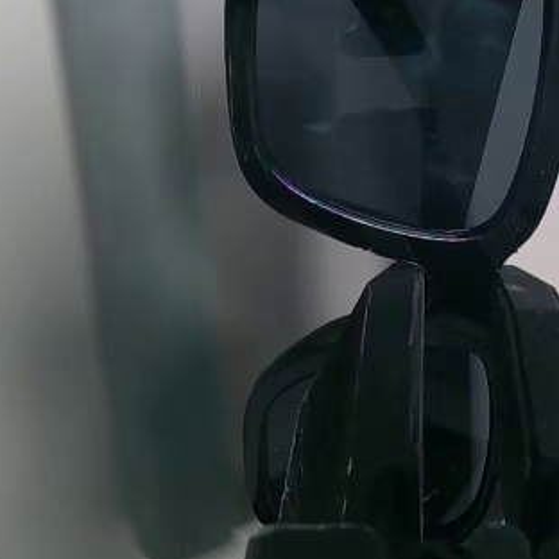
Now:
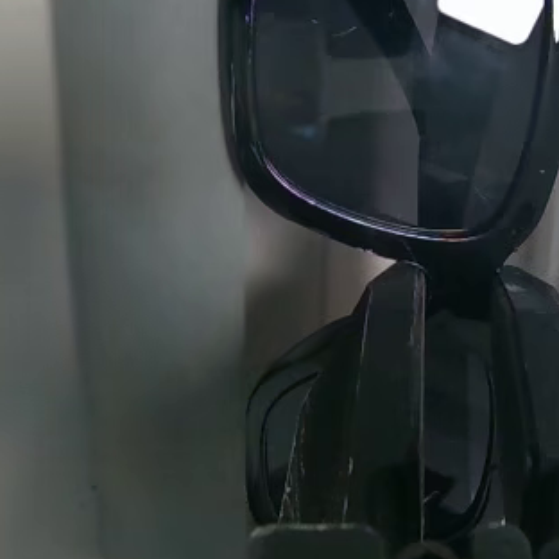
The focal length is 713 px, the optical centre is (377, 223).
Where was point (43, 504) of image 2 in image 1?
[81, 463]
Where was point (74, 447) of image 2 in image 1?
[101, 419]
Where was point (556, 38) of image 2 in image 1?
moved
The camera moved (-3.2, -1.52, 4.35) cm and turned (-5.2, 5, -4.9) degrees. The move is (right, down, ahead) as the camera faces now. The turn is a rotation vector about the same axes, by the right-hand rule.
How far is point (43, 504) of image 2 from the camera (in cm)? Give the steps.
In image 1: (81, 463)
Lens distortion: small
Corrected for the turn = (81, 463) rotated by (5.2, -5, 4.9) degrees = (-4, 372)
Disparity in y = 372 − 504 = -132 px
Pixels from centre = 372 − 223 = 149 px
Depth = (focal length × move down − pixels from centre × move ahead) / disparity = (713 × (-1.52) − 149 × 4.35) / (-132) = (-1083.76 − 648.15) / (-132) = -1731.91 / (-132) = 13.1 cm
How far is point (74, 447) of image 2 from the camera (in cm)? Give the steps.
In image 1: (101, 419)
Lens distortion: small
Corrected for the turn = (101, 419) rotated by (5.2, -5, 4.9) degrees = (19, 330)
Disparity in y = 330 − 447 = -117 px
Pixels from centre = 330 − 223 = 107 px
Depth = (focal length × move down − pixels from centre × move ahead) / disparity = (713 × (-1.52) − 107 × 4.35) / (-117) = (-1083.76 − 465.45) / (-117) = -1549.21 / (-117) = 13.2 cm
